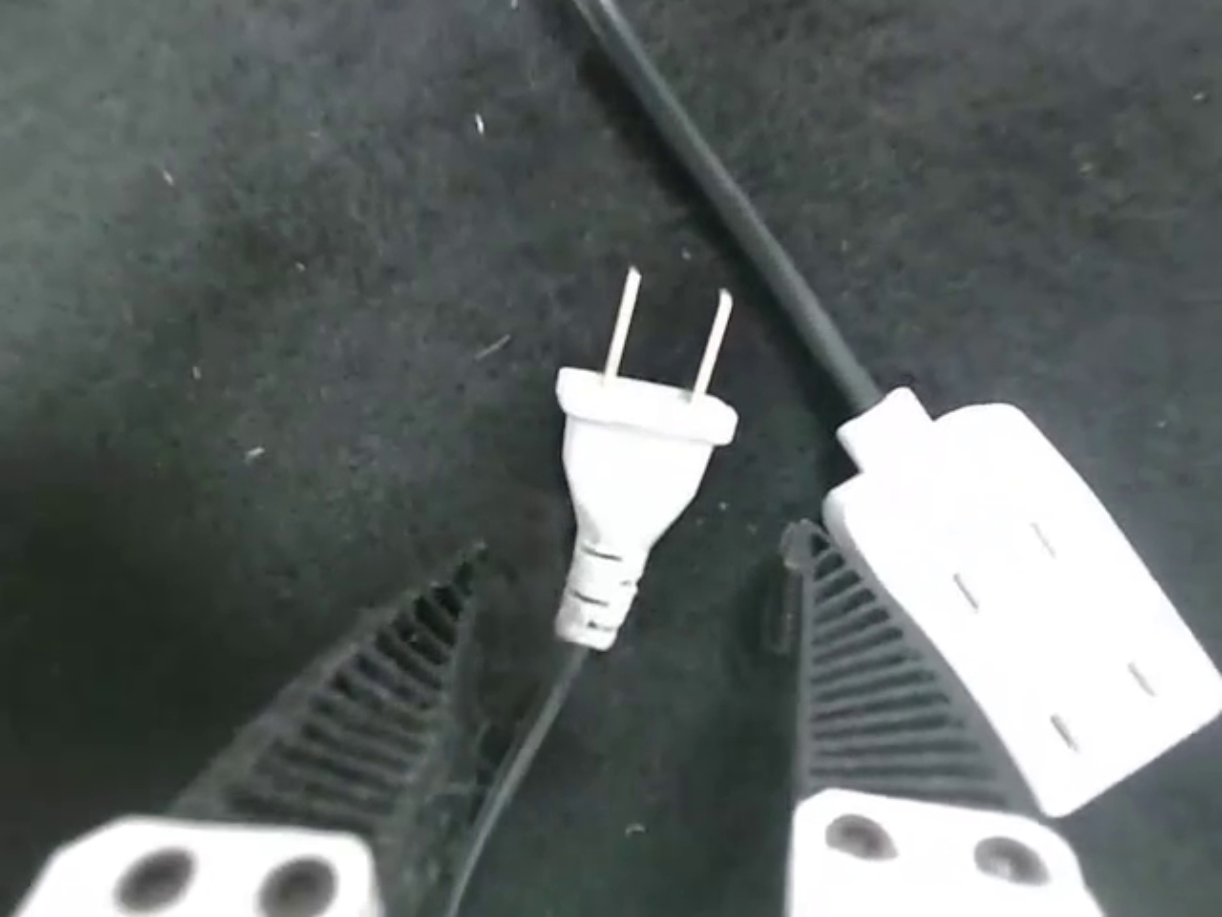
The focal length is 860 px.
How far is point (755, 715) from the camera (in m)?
0.127
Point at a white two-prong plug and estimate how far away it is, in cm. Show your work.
Location: (638, 449)
Edges: (562, 459), (709, 459)
Apparent span = 709 - 562 = 147 px
Physical span ≈ 2.0 cm
Depth = focal length · physical span / apparent span = 860 · 2.0 / 147 = 11.7 cm
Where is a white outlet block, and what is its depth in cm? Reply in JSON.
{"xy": [1030, 554], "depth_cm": 11.0}
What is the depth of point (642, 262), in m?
0.126
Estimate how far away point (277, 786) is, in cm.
8.1
